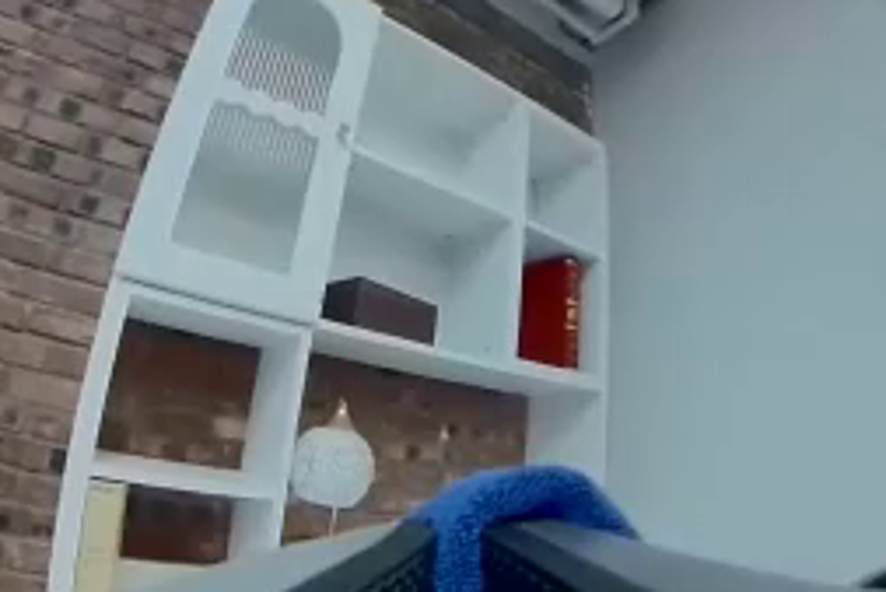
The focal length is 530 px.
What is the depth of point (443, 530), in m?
0.104
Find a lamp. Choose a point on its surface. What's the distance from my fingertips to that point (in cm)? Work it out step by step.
Where the fingertips would meet: pixel (472, 516), depth ~ 11.0 cm
Lamp: pixel (334, 467), depth ~ 75.9 cm
Ahead = object depth - fingertip depth = 75.9 - 11.0 = 64.9 cm
Right of the fingertips ~ -16.0 cm
Down from the fingertips ~ 23.8 cm
Total distance = sqrt(ahead**2 + right**2 + down**2) = sqrt(64.9**2 + (-16.0)**2 + 23.8**2) = 71.0 cm
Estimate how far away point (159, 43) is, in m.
1.044
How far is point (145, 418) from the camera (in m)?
0.895
